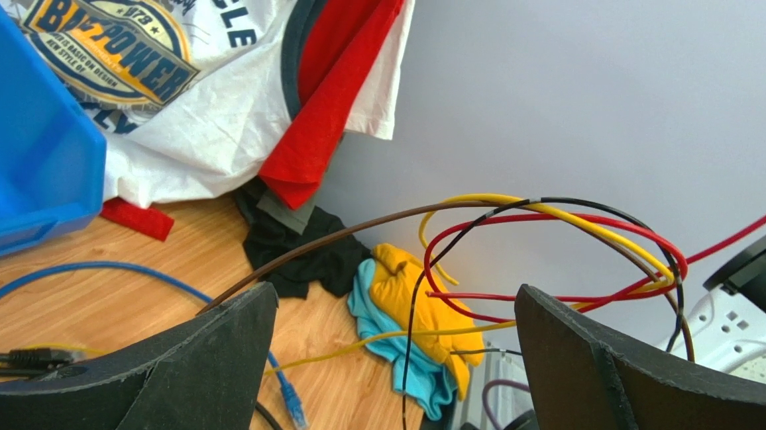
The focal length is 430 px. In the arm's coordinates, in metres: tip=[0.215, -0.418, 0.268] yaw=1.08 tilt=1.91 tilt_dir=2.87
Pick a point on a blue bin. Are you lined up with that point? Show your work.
Blue bin: at (35, 143)
Where the gripper would land if lowered straight down: below the image
Gap right in the image ≈ -0.259 m
Gap up in the image ≈ 0.235 m
Image right, in the arm's axes = (cos(yaw), sin(yaw)) = (cos(1.08), sin(1.08)) = (0.471, 0.882)
Image up, in the arm's axes = (-sin(yaw), cos(yaw)) = (-0.882, 0.471)
Move = gap right * image right + gap up * image up = -0.259 * (0.471, 0.882) + 0.235 * (-0.882, 0.471) = (-0.329, -0.118) m
New position = tip + move = (0.215, -0.418) + (-0.329, -0.118) = (-0.114, -0.536) m
Distance to move = sqrt((-0.329)^2 + (-0.118)^2) = 0.350 m
Lined up (within 0.02 m)? 0.350 >= 0.02, so no
